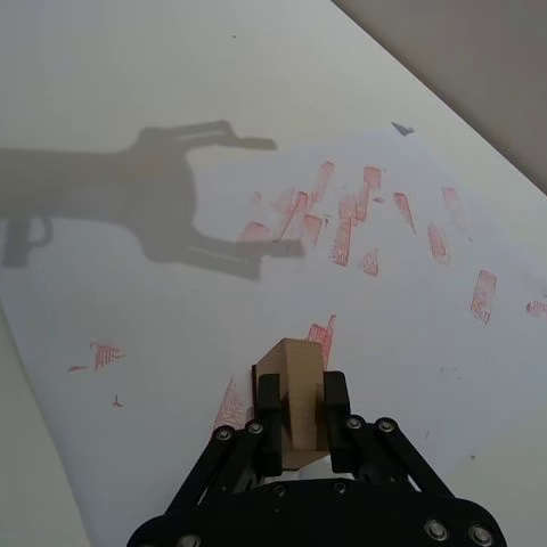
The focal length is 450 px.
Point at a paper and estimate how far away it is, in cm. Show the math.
Location: (388, 268)
Edges: (26, 369), (524, 262)
Apparent span = sqrt((524 - 26)^2 + (369 - 262)^2) = 509 px
Physical span ≈ 27.8 cm
Distance = focal length * physical span / apparent span = 450 * 27.8 / 509 = 24.6 cm
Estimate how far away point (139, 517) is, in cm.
18.0
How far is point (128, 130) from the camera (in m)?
0.25
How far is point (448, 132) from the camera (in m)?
0.32
